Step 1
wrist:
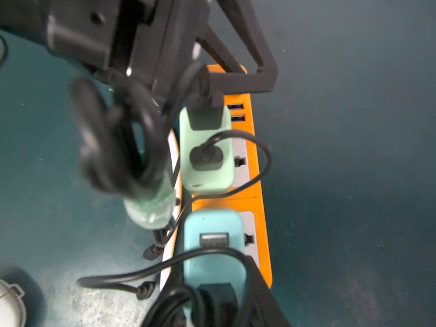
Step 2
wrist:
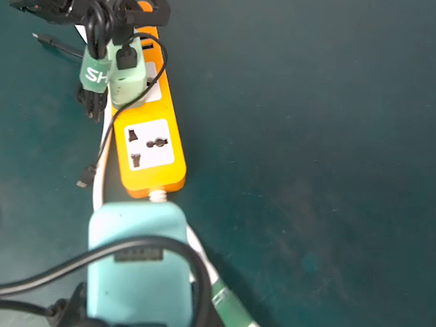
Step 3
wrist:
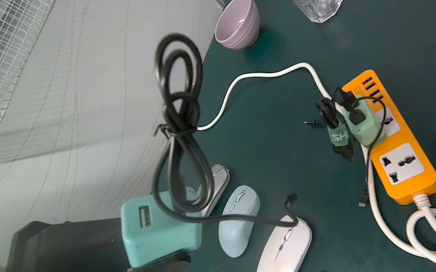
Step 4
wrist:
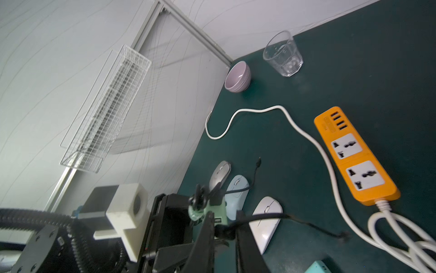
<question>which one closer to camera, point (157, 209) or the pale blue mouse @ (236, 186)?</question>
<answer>Point (157, 209)</answer>
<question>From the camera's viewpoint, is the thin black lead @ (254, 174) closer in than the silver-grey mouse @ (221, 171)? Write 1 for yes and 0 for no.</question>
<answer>1</answer>
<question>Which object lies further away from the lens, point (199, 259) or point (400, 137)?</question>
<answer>Point (400, 137)</answer>
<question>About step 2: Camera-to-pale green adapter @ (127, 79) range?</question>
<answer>Roughly 22.2 centimetres</answer>
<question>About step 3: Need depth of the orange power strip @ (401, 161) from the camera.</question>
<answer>Roughly 22.6 centimetres</answer>
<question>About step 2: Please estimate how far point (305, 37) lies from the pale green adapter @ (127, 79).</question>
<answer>Roughly 19.1 centimetres</answer>
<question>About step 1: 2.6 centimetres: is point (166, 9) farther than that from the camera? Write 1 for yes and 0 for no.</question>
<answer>1</answer>
